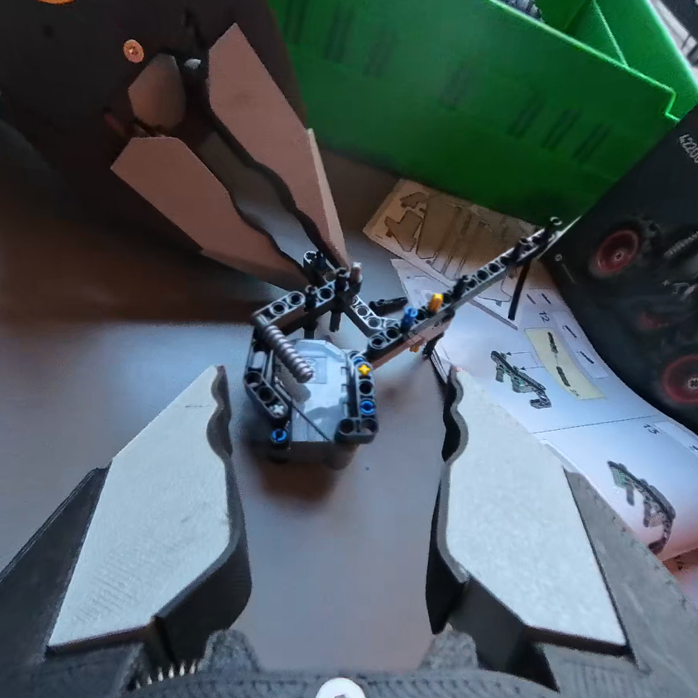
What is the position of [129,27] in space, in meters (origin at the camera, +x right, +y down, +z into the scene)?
(-0.069, -0.098, 0.149)

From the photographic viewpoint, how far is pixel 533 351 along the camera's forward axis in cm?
26.5

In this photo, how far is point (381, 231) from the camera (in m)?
0.278

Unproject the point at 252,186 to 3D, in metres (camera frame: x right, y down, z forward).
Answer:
(-0.056, -0.089, 0.259)

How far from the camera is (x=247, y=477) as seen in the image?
0.167 metres

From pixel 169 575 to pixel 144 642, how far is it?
1.0 cm

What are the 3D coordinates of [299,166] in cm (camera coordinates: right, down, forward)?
(-2.1, -7.2, 18.8)

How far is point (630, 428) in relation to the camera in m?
0.225

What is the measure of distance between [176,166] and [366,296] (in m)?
0.111

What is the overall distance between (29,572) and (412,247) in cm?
25.2

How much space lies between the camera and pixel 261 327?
0.556 ft

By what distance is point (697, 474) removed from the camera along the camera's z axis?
20.6cm

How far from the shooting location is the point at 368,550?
167 millimetres

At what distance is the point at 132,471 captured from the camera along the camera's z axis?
0.085m

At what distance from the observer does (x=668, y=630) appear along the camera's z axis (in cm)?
5.8
